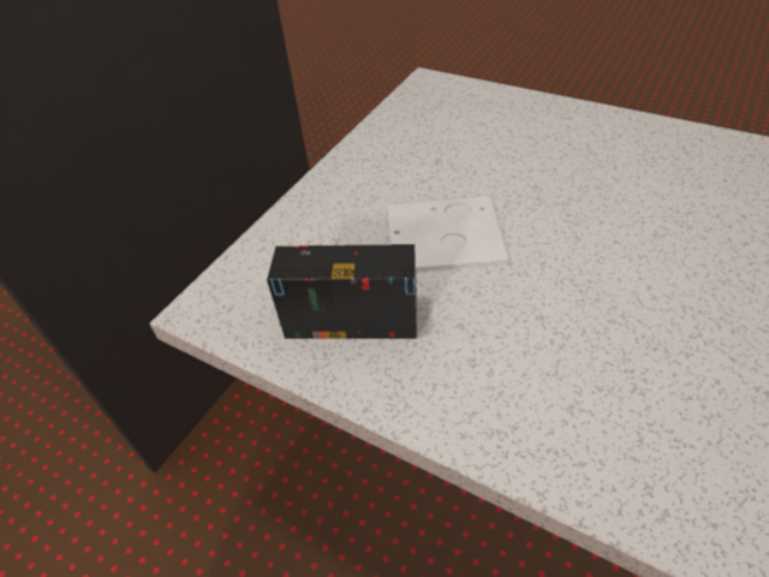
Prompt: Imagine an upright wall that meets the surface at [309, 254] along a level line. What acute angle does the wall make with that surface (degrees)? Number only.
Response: 90

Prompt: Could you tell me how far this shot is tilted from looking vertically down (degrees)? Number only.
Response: 43

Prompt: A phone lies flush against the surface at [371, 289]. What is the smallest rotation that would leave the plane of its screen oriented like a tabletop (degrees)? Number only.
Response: 90

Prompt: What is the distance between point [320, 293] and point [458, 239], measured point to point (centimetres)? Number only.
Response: 20

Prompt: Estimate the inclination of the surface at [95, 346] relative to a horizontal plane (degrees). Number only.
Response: 90

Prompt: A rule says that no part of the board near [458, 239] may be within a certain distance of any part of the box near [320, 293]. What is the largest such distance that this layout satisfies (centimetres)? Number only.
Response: 5

